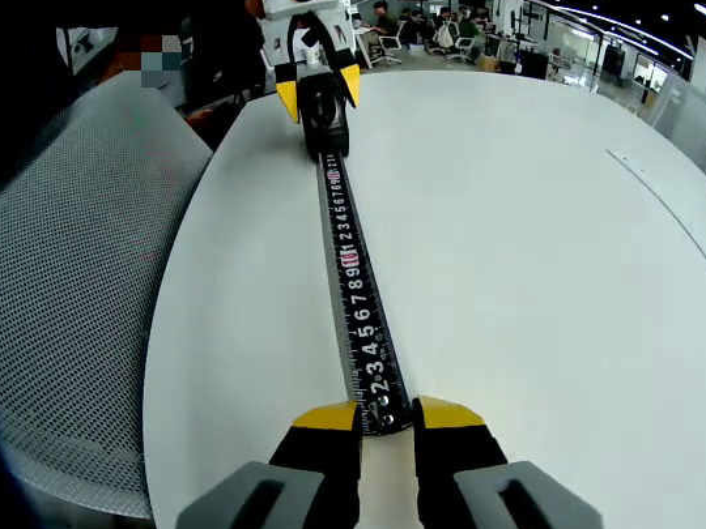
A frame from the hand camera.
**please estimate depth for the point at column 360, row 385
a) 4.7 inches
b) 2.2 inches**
a

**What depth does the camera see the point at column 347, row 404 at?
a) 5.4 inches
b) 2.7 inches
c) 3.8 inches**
c

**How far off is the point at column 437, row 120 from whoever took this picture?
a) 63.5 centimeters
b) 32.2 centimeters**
b

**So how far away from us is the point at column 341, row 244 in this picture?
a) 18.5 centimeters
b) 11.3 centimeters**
a

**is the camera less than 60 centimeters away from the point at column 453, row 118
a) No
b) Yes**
b

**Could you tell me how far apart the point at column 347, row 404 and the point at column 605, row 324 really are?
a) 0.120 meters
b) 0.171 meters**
b

